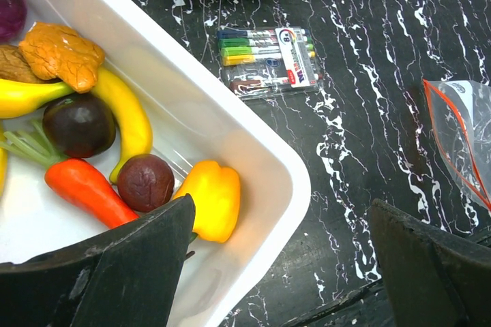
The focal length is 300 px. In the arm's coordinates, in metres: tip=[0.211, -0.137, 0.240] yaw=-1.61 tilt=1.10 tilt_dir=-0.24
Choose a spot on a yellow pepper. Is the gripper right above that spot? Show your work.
Yellow pepper: pixel (211, 184)
Where the gripper would land: (222, 212)
Gap right in the picture ~ -0.012 m
Gap up in the picture ~ 0.029 m
Picture right, in the arm's axes = (cos(yaw), sin(yaw)) = (cos(-1.61), sin(-1.61)) = (-0.039, -0.999)
Picture up, in the arm's axes = (-sin(yaw), cos(yaw)) = (0.999, -0.039)
Move = gap right * picture right + gap up * picture up = -0.012 * (-0.039, -0.999) + 0.029 * (0.999, -0.039) = (0.029, 0.011) m
Goal = tip + move = (0.211, -0.137) + (0.029, 0.011) = (0.240, -0.126) m
Length of the move = sqrt(0.029**2 + 0.011**2) = 0.031 m
Lined up (within 0.02 m)? 0.031 >= 0.02, so no
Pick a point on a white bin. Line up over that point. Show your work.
White bin: pixel (207, 127)
Where the gripper would land: (222, 212)
Gap right in the picture ~ -0.021 m
Gap up in the picture ~ 0.083 m
Picture right, in the arm's axes = (cos(yaw), sin(yaw)) = (cos(-1.61), sin(-1.61)) = (-0.039, -0.999)
Picture up, in the arm's axes = (-sin(yaw), cos(yaw)) = (0.999, -0.039)
Move = gap right * picture right + gap up * picture up = -0.021 * (-0.039, -0.999) + 0.083 * (0.999, -0.039) = (0.084, 0.018) m
Goal = tip + move = (0.211, -0.137) + (0.084, 0.018) = (0.295, -0.119) m
Length of the move = sqrt(0.084**2 + 0.018**2) = 0.086 m
Already lined up (within 0.02 m)? 0.086 >= 0.02, so no
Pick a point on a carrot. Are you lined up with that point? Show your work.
Carrot: pixel (77, 182)
Where the gripper would land: (222, 212)
Gap right in the picture ~ -0.136 m
Gap up in the picture ~ 0.027 m
Picture right, in the arm's axes = (cos(yaw), sin(yaw)) = (cos(-1.61), sin(-1.61)) = (-0.039, -0.999)
Picture up, in the arm's axes = (-sin(yaw), cos(yaw)) = (0.999, -0.039)
Move = gap right * picture right + gap up * picture up = -0.136 * (-0.039, -0.999) + 0.027 * (0.999, -0.039) = (0.032, 0.135) m
Goal = tip + move = (0.211, -0.137) + (0.032, 0.135) = (0.243, -0.002) m
Length of the move = sqrt(0.032**2 + 0.135**2) = 0.139 m
Lined up (within 0.02 m)? 0.139 >= 0.02, so no
